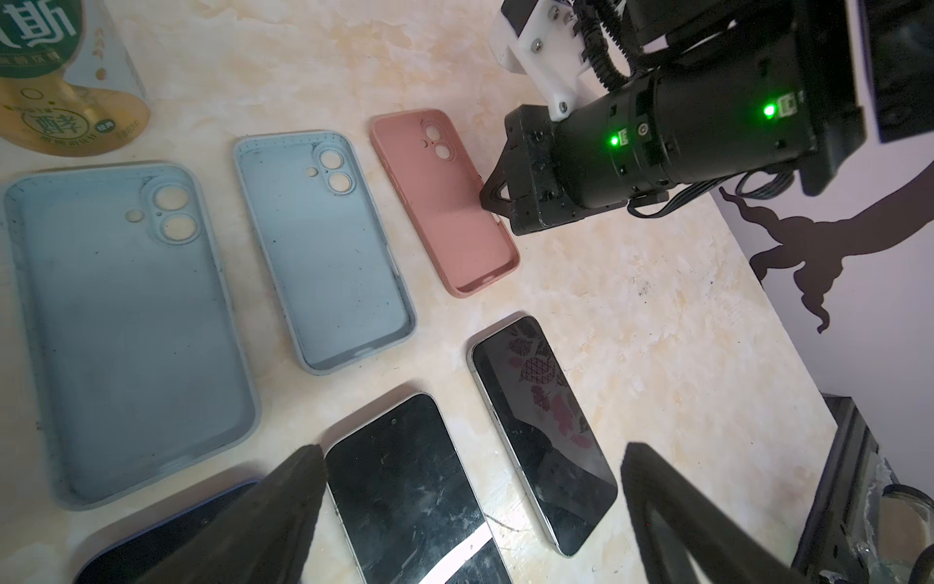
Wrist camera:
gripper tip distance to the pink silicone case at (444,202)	8 in
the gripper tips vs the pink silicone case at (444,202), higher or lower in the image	lower
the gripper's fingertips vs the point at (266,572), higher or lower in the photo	higher
